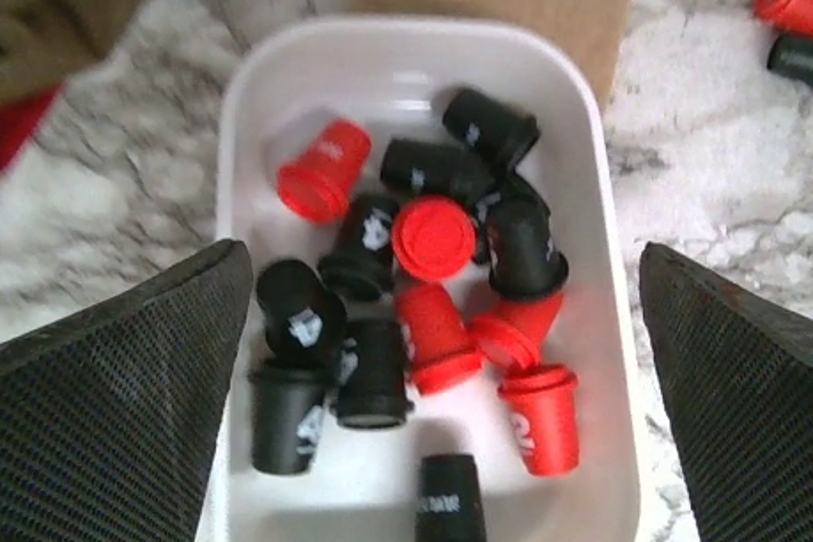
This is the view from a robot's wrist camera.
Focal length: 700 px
Is 30 centimeters more than the distance from the fingertips to the glossy white basket near (330, 532)? Write 1 for yes and 0 for no. -> 1
